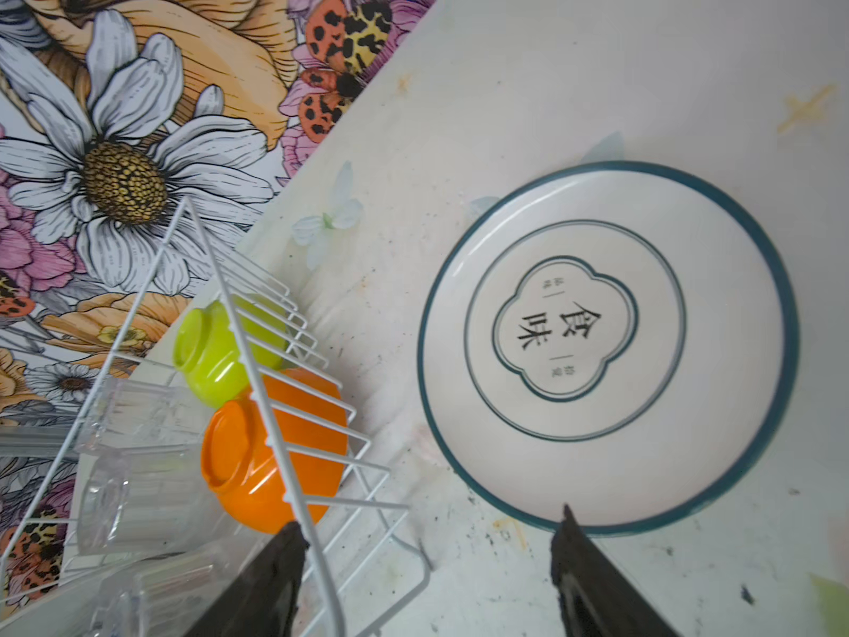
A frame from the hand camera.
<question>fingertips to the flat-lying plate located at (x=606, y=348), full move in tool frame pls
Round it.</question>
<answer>4 inches right, 0 inches up and 4 inches forward</answer>
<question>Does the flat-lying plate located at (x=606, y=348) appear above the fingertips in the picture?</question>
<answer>yes</answer>
